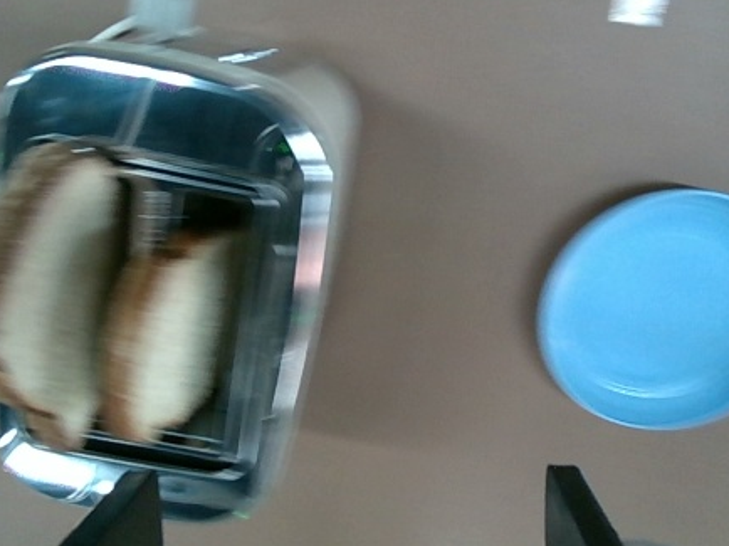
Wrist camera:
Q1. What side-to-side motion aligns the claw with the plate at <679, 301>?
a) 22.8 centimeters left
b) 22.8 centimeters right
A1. b) 22.8 centimeters right

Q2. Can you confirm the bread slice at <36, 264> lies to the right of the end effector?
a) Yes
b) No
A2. b) No

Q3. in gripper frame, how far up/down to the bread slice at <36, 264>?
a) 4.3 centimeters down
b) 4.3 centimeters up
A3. b) 4.3 centimeters up

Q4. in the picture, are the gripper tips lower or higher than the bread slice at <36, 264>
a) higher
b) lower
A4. b) lower

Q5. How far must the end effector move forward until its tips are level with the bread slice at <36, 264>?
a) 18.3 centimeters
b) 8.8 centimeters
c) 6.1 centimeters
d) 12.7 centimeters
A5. b) 8.8 centimeters

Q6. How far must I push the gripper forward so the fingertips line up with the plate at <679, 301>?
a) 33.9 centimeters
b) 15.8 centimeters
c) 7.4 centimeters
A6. a) 33.9 centimeters

